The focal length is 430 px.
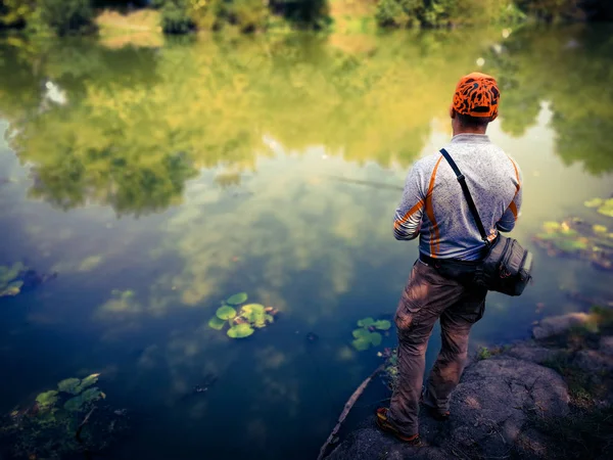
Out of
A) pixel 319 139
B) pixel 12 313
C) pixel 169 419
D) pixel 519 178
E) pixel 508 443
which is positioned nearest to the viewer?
pixel 519 178

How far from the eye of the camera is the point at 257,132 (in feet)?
26.2

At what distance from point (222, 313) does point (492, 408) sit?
2.11 m

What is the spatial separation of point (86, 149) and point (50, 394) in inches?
215

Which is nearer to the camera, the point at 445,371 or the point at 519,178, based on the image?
the point at 519,178

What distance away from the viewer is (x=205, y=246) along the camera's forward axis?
4.55m

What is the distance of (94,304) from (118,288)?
24 centimetres

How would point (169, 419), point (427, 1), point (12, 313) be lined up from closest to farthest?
point (169, 419)
point (12, 313)
point (427, 1)

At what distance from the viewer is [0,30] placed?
2548cm

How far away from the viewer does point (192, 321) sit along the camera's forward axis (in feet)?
11.5

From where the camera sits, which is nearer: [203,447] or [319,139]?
[203,447]

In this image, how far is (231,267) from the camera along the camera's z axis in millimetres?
4207

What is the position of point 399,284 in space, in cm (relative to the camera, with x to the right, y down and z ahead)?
(86, 50, 392)

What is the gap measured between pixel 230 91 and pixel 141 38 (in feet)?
52.4

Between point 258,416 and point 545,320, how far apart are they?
2.40 meters

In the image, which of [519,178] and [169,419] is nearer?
[519,178]

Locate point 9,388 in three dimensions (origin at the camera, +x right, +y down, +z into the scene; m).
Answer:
(-2.03, 1.09, 2.93)

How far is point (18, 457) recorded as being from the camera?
2457 mm

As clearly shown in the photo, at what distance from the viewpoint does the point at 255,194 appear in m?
5.70

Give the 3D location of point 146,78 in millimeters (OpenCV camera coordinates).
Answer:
(-4750, -4507, 12719)

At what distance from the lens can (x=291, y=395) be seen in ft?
9.56

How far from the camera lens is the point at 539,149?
713 centimetres

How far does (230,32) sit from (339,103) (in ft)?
64.9
